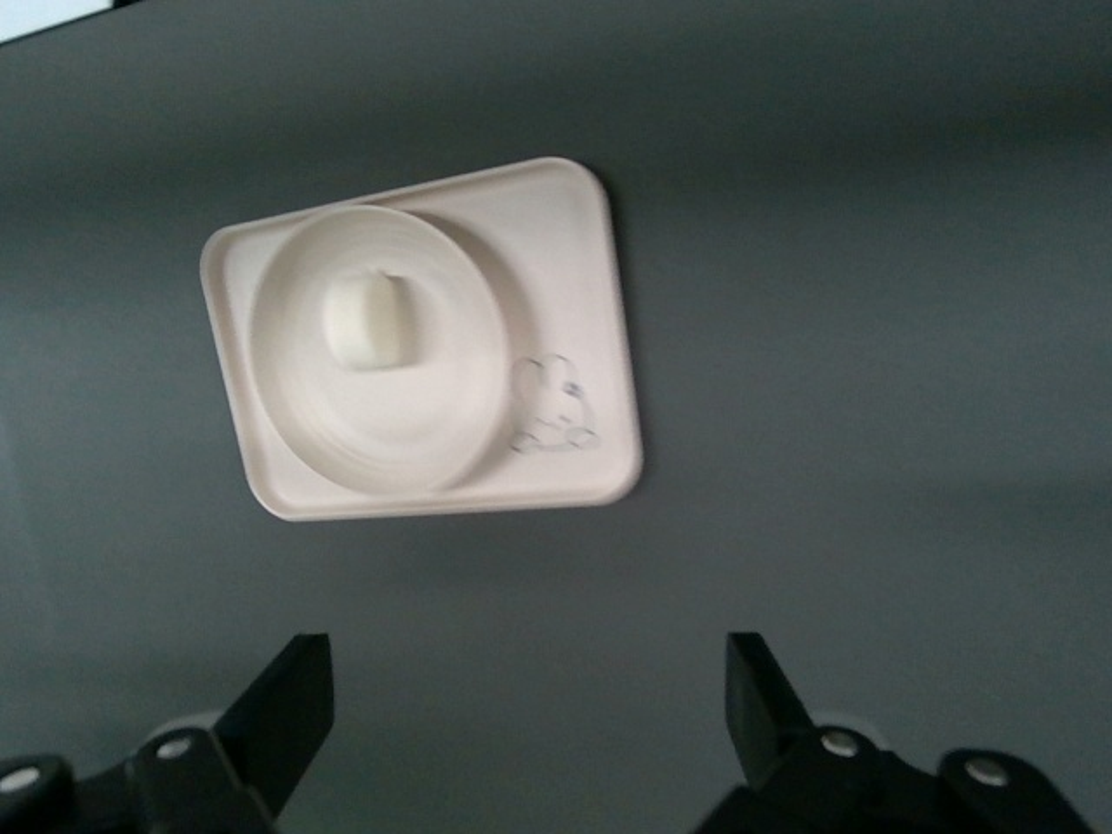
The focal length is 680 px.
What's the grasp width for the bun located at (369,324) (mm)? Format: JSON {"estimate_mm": 60}
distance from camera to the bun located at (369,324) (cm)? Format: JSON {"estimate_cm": 45.9}
